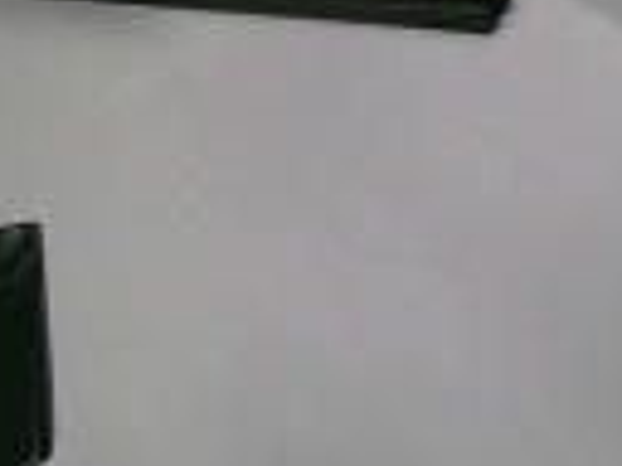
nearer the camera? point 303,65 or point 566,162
Point 566,162.
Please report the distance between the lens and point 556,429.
16.9 centimetres.
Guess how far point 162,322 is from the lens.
20.5 centimetres.
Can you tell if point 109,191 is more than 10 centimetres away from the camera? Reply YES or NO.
YES.
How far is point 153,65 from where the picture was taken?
26.1 centimetres.
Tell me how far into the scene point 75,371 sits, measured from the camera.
20.2 centimetres.
